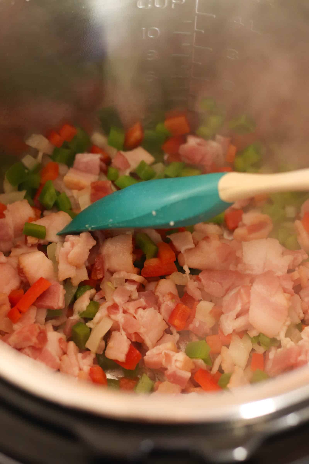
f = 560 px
distance from camera to the white onion piece at (98, 334) ... 11.7 inches
depth reading for the diced bacon at (267, 305) ... 11.9 inches
the spatula head at (154, 204) range from camera ... 11.3 inches
